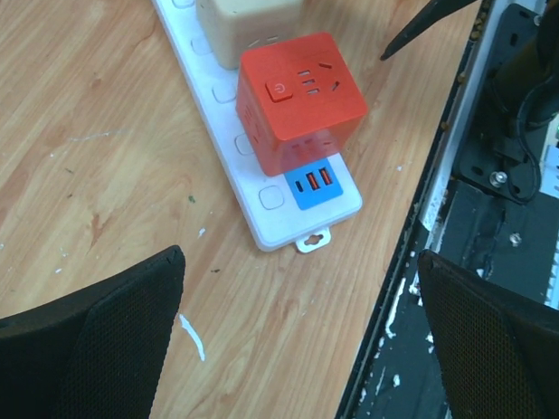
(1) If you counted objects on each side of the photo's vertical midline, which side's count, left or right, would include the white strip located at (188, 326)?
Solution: left
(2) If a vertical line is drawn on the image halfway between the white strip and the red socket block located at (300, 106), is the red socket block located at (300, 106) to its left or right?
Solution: right
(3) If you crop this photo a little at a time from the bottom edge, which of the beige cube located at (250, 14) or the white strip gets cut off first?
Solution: the white strip
